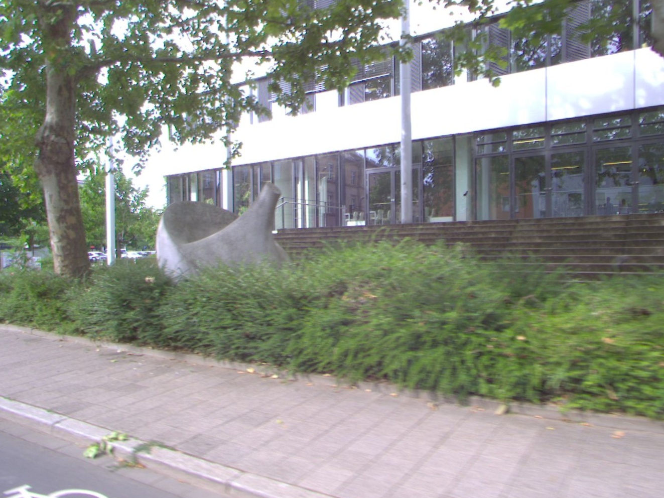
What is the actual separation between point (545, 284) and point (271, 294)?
3083 millimetres

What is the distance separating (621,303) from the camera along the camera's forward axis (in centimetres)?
444

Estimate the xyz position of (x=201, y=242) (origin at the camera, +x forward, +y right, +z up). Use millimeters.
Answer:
(7643, -2007, 97)

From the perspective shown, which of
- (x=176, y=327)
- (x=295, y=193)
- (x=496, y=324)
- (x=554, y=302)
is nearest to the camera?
(x=496, y=324)

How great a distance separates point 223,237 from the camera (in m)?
7.78

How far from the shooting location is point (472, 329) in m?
4.44

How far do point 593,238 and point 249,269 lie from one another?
7898 mm

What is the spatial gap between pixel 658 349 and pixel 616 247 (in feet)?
23.8

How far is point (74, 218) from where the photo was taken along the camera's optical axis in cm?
929

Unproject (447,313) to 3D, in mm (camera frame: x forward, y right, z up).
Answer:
(4618, 1095, -583)

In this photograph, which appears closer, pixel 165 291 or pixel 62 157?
pixel 165 291

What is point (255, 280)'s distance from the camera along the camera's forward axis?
597 cm

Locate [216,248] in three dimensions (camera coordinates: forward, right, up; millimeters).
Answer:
(7625, -1761, 0)

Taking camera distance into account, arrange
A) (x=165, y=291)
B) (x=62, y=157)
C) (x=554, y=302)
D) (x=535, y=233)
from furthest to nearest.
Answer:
(x=535, y=233), (x=62, y=157), (x=165, y=291), (x=554, y=302)

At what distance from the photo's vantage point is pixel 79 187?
937 centimetres

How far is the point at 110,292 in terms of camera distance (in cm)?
711

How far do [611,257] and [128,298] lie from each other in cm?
884

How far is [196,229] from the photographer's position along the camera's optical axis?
867cm

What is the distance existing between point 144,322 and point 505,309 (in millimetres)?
4790

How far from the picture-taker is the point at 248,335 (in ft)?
19.2

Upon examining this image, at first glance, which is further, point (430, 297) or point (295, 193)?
point (295, 193)

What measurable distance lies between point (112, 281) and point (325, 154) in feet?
48.0
